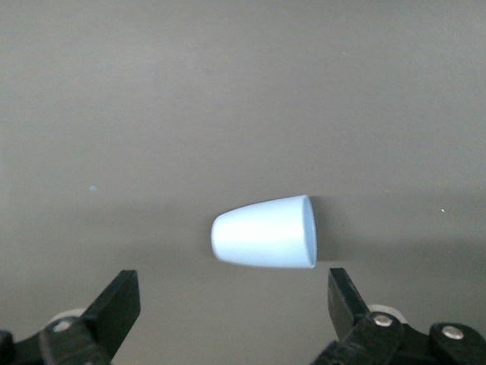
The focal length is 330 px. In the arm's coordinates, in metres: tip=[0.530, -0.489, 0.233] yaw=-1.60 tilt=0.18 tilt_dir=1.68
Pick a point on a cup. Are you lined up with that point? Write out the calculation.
Cup: at (266, 234)
Where the gripper would land: (278, 204)
Offset right in the picture ≈ -0.009 m
Offset up in the picture ≈ -0.026 m
Picture right, in the arm's axes = (cos(yaw), sin(yaw)) = (cos(-1.60), sin(-1.60)) = (-0.029, -1.000)
Picture up, in the arm's axes = (-sin(yaw), cos(yaw)) = (1.000, -0.029)
Move = offset right × picture right + offset up × picture up = -0.009 × (-0.029, -1.000) + (-0.026) × (1.000, -0.029) = (-0.026, 0.010) m
Goal = tip + move = (0.530, -0.489) + (-0.026, 0.010) = (0.504, -0.479) m
Distance to move = √((-0.026)² + 0.010²) = 0.028 m
Lined up (within 0.02 m)? 0.028 ≥ 0.02, so no
